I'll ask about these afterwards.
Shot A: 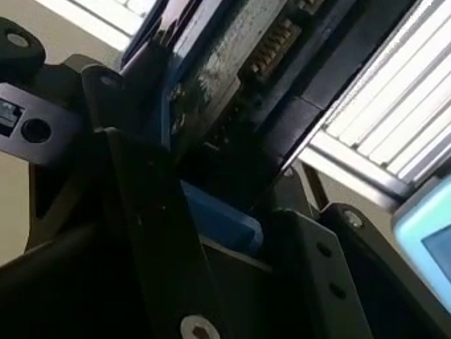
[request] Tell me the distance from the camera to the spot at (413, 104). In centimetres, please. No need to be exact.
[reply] 50 cm
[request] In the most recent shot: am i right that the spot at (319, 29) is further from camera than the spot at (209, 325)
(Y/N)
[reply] Y
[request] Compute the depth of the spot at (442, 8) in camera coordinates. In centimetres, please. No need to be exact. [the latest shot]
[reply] 45 cm
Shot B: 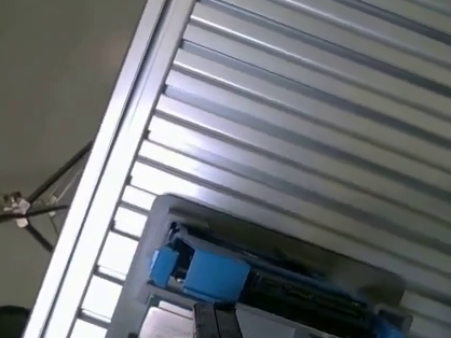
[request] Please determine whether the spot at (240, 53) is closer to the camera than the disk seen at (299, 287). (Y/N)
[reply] N
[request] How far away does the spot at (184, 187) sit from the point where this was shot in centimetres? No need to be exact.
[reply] 35 cm
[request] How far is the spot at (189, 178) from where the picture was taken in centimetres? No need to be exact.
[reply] 35 cm
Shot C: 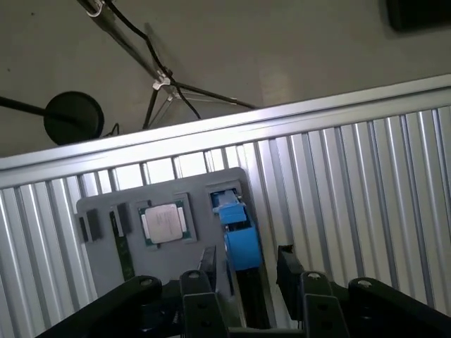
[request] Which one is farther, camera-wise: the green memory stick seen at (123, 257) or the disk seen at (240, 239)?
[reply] the green memory stick
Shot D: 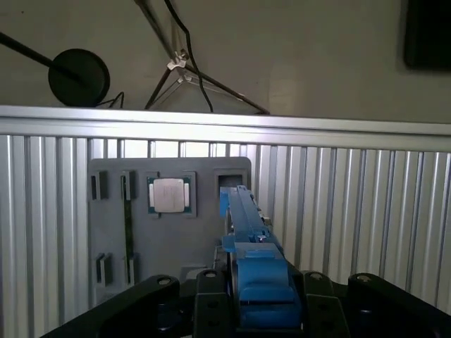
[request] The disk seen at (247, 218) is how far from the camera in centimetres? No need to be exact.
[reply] 16 cm
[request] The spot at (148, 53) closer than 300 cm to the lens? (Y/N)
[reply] Y
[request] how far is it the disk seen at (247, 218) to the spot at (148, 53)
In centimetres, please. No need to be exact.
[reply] 118 cm
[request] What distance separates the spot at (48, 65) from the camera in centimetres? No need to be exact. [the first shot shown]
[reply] 12 cm
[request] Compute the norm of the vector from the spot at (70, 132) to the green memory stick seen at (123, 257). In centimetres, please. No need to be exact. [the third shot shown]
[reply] 102 cm
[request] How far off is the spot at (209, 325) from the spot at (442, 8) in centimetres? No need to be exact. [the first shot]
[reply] 45 cm
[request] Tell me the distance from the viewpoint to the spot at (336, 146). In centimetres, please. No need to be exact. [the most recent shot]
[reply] 37 cm
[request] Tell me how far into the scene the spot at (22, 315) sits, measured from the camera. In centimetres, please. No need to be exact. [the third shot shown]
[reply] 35 cm
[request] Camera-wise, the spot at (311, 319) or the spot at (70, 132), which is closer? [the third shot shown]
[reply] the spot at (311, 319)
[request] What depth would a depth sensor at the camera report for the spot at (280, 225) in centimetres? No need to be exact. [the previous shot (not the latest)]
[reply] 34 cm
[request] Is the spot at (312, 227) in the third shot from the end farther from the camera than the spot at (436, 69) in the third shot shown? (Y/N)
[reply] N
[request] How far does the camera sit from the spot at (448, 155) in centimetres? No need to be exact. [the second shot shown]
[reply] 37 cm
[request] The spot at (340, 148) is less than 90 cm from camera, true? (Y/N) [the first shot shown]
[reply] Y
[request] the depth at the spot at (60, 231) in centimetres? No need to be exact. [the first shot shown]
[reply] 9 cm
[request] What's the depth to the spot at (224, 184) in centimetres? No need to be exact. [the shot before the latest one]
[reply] 32 cm
